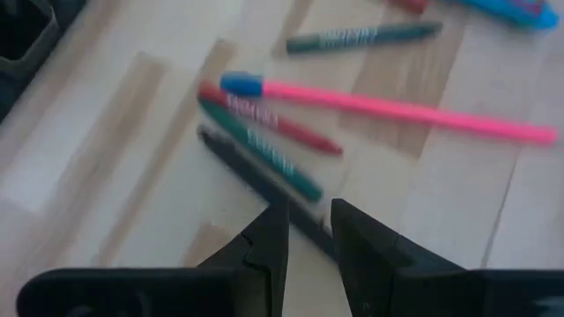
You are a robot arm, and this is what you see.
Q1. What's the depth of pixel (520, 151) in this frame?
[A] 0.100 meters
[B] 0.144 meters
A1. B

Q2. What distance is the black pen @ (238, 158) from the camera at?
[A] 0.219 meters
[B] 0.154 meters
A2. B

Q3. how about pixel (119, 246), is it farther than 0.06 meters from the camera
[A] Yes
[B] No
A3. A

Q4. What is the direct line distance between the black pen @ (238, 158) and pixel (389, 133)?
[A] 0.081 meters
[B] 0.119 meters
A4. A

